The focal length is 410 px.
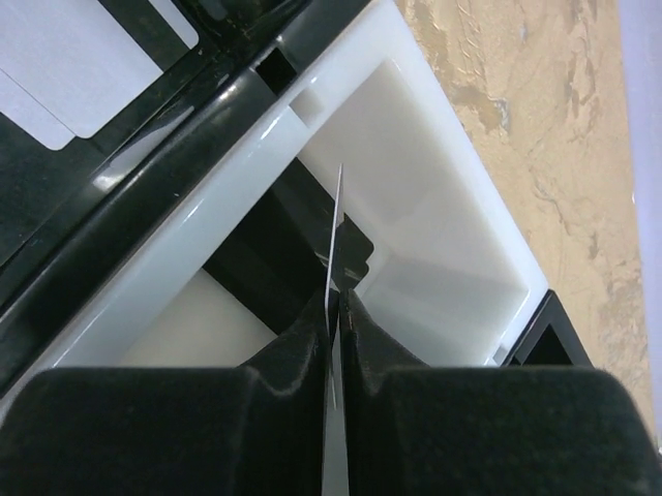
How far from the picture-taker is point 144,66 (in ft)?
0.429

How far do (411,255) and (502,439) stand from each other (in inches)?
6.06

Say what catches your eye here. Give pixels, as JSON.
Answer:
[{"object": "thin credit card", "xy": [336, 228]}]

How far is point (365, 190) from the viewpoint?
165 millimetres

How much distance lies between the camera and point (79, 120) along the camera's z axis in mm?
125

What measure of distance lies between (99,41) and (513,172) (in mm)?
225

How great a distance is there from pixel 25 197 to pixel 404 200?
12.3 centimetres

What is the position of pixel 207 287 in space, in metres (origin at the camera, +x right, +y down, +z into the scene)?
(-0.051, 0.013, 0.159)

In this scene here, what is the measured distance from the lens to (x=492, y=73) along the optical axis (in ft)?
0.744

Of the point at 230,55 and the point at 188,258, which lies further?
the point at 230,55

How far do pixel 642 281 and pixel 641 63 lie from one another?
0.660ft

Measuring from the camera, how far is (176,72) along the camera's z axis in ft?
0.448

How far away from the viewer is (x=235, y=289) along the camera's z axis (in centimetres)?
16.4

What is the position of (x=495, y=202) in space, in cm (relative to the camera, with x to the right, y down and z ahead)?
(5.0, -1.6, 12.9)

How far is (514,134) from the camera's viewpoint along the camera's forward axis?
247 mm

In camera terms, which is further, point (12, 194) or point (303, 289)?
point (303, 289)

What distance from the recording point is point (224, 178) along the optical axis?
0.275 feet

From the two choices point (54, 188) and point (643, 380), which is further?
point (643, 380)
